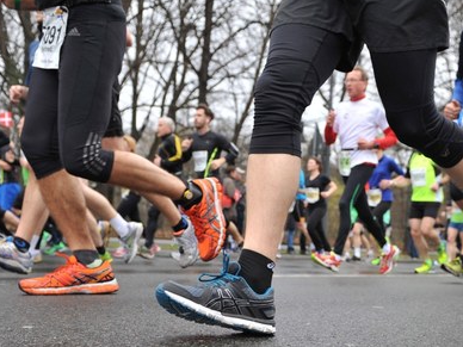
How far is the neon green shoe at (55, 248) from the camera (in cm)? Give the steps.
Edge pixels: (45, 253), (67, 247)
Physical size across the view: about 31.0 cm
Apparent size = sqrt((67 - 45)^2 + (253 - 247)^2) = 23 px
Focal length: about 770 px
Distance from the camera = focal length * physical size / apparent size = 770 * 31.0 / 23 = 1037.8 cm
